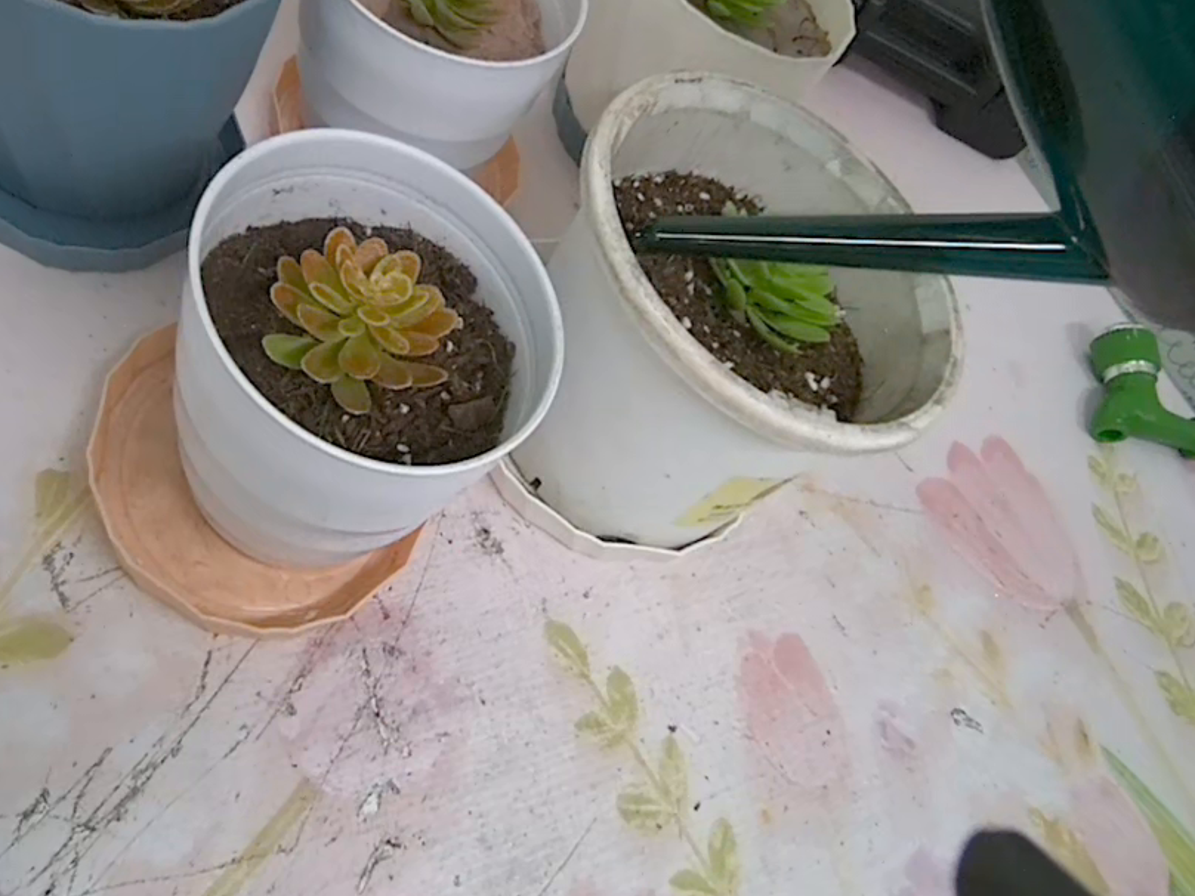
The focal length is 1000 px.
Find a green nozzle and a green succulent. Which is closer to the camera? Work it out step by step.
Green nozzle: at (1138, 388), depth ≈ 64.7 cm
Green succulent: at (777, 296), depth ≈ 40.1 cm
Compare the depths: 40.1 < 64.7
Closer to the camera: green succulent
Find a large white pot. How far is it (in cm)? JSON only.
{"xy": [645, 416], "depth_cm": 36.8}
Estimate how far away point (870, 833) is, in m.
0.428
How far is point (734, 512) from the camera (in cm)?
42.8
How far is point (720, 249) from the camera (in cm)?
39.0
